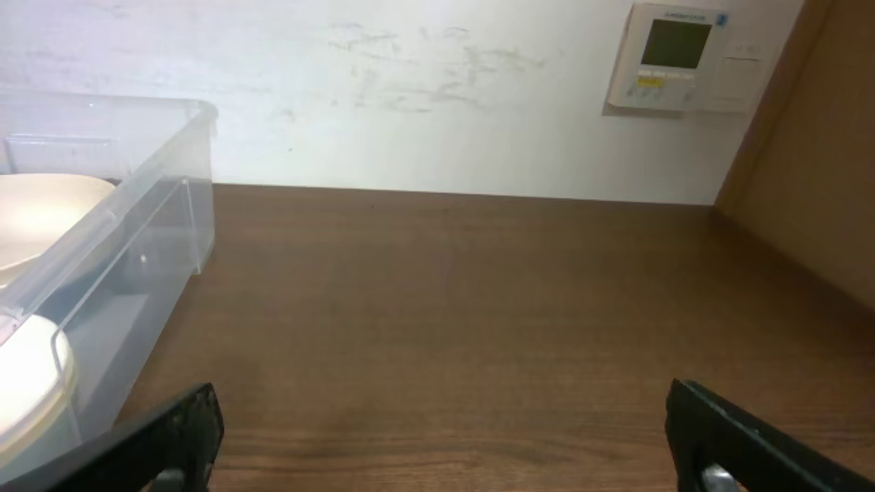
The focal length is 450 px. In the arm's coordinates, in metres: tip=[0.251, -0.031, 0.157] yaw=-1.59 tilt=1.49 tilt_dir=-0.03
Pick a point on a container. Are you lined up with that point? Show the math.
Container: pixel (92, 295)
Spot straight below the gripper: below the picture
Error right in the picture: about -0.169 m
Error up in the picture: about 0.116 m
Picture right, in the arm's axes = (cos(yaw), sin(yaw)) = (cos(-1.59), sin(-1.59)) = (-0.019, -1.000)
Picture up, in the arm's axes = (-sin(yaw), cos(yaw)) = (1.000, -0.019)
Move = error right * picture right + error up * picture up = -0.169 * (-0.019, -1.000) + 0.116 * (1.000, -0.019) = (0.119, 0.167) m
Goal = tip + move = (0.251, -0.031) + (0.119, 0.167) = (0.370, 0.136) m
Distance to move = sqrt(0.119^2 + 0.167^2) = 0.205 m
Lined up (within 0.02 m)? 0.205 >= 0.02, so no
